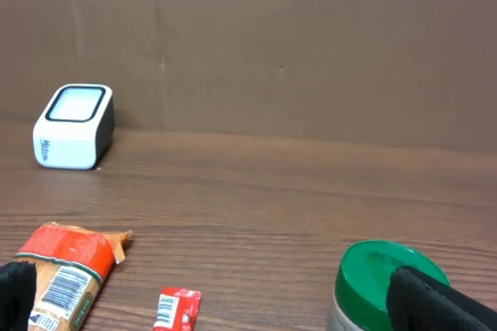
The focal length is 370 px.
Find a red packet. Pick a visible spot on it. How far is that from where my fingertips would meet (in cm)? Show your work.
Where the fingertips would meet: pixel (212, 283), depth ≈ 9.5 cm
Red packet: pixel (179, 301), depth ≈ 30.3 cm
Forward = object depth − fingertip depth = 30.3 − 9.5 = 20.8 cm
Right of the fingertips ≈ -2.7 cm
Down from the fingertips ≈ 9.2 cm
Straight-line distance = √(forward² + right² + down²) = √(20.8² + (-2.7)² + 9.2²) = 22.9 cm
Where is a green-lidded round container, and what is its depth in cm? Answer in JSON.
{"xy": [373, 257], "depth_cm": 24.2}
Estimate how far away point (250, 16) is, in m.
0.547
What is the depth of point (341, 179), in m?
0.497
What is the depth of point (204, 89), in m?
0.607
